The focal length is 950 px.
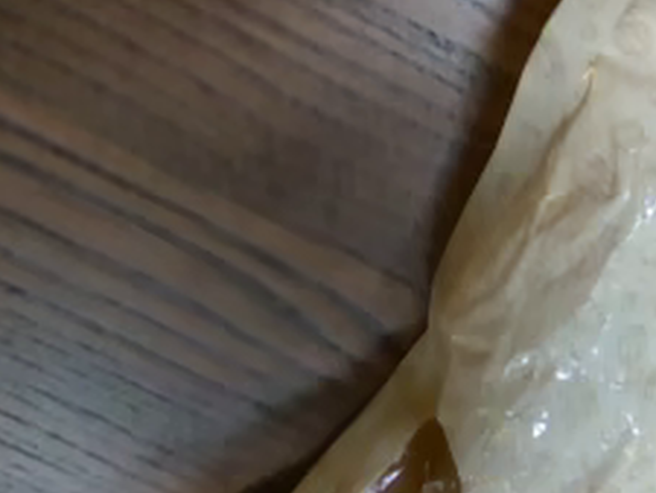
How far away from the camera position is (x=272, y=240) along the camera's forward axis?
169mm

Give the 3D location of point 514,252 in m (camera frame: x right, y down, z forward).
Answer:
(0.028, 0.001, 0.144)

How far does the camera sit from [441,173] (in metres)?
0.166

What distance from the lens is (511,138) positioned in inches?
5.76

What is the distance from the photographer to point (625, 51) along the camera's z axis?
0.137 meters

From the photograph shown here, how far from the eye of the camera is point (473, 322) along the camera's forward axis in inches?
5.80

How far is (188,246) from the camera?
0.555 ft

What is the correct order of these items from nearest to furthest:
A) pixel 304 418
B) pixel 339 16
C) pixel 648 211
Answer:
pixel 648 211 < pixel 339 16 < pixel 304 418

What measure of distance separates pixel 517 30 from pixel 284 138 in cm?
4.2

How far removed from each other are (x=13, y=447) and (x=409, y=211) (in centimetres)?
8.9

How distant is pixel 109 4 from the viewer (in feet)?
0.514

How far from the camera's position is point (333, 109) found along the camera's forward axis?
0.162 metres

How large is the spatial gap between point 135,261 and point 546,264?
7.3cm

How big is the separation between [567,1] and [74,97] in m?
0.080

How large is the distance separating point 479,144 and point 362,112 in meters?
0.021

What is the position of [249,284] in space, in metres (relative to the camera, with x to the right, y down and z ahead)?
(-0.014, 0.007, 0.172)

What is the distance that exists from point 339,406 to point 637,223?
68mm

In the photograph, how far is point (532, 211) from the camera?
0.143m

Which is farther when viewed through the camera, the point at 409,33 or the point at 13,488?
the point at 13,488

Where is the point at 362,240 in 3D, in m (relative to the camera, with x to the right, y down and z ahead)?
(0.006, -0.001, 0.169)

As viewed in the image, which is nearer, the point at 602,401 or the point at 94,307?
the point at 602,401

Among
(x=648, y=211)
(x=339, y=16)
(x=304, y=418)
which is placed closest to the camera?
(x=648, y=211)
